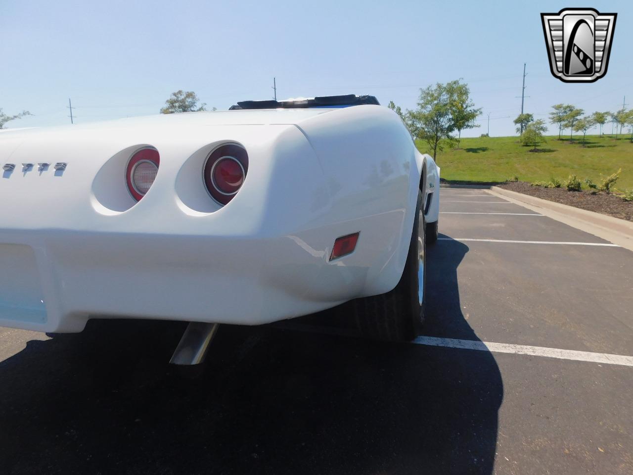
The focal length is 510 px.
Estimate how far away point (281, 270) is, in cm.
120.0
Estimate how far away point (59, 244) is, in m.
1.252
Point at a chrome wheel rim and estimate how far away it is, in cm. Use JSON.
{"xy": [420, 258], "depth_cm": 206.1}
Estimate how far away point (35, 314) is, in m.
1.334
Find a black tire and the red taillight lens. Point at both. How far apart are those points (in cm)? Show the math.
Black tire: at (400, 299), depth ≈ 174.8 cm
Red taillight lens: at (225, 172), depth ≈ 123.8 cm
Offset in the image plane ≈ 63.1 cm
Depth offset = 174.8 - 123.8 = 51.0 cm
Total distance = √(offset in the image plane² + depth offset²) = √(63.1² + 51.0²) = 81.1 cm
